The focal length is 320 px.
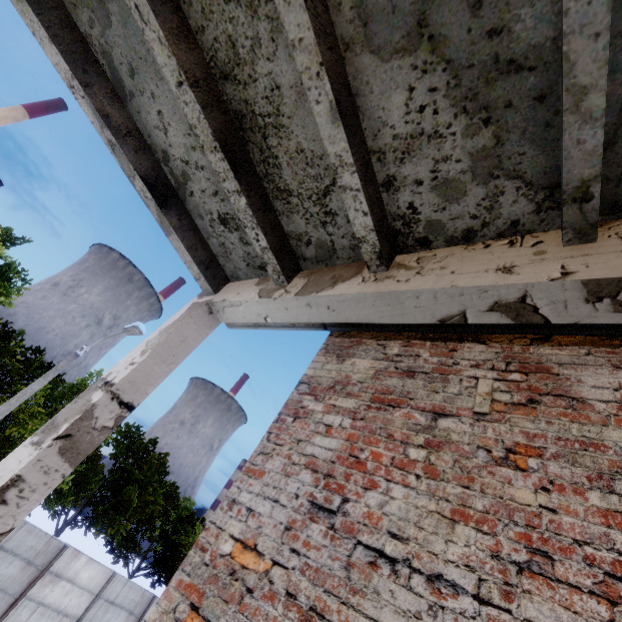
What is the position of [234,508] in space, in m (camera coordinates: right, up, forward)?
(-0.53, -1.38, 2.25)

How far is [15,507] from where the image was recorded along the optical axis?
2.27 m

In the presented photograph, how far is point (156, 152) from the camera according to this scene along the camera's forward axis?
10.2 feet

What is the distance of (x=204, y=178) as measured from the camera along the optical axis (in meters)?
3.07

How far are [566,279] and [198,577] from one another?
108 inches

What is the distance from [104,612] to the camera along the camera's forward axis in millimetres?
14476

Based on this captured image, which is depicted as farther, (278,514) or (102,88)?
(102,88)

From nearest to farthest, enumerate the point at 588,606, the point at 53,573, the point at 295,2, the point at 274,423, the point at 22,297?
the point at 588,606
the point at 295,2
the point at 274,423
the point at 53,573
the point at 22,297

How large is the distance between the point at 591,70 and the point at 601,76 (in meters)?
0.05

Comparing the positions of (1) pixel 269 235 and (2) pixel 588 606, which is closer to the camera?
(2) pixel 588 606

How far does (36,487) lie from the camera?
237cm

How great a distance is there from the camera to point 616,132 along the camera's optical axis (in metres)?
1.76

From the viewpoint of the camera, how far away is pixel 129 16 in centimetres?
243

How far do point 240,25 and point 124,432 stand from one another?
22464 mm

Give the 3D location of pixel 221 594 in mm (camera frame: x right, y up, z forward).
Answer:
(-510, -1626, 1837)

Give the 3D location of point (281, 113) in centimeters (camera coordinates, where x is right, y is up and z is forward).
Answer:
(-22, 148, 241)

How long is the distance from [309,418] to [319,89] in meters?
2.34

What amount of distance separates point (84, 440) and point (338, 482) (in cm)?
209

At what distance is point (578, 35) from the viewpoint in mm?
1415

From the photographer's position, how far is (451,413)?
2.19 metres

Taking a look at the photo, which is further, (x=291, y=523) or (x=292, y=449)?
(x=292, y=449)

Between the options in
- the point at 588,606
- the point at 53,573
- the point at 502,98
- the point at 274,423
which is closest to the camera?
the point at 588,606

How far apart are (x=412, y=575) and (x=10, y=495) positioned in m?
2.69
